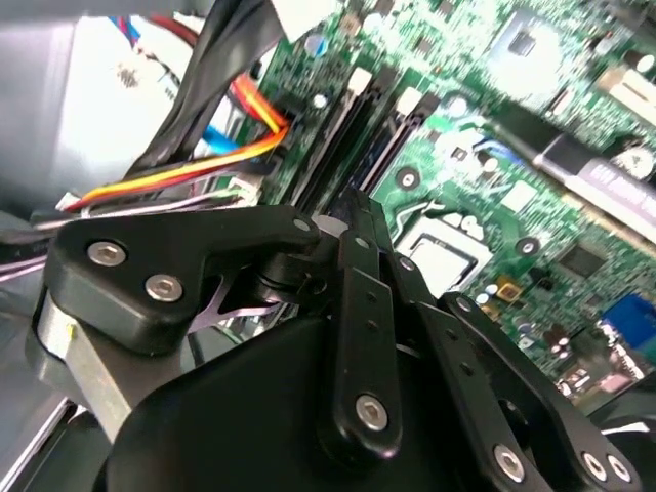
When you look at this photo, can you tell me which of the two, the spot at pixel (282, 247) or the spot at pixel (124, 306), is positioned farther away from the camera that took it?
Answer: The spot at pixel (282, 247)
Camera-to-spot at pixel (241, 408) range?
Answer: 6.1cm
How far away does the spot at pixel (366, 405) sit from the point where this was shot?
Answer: 6.3cm
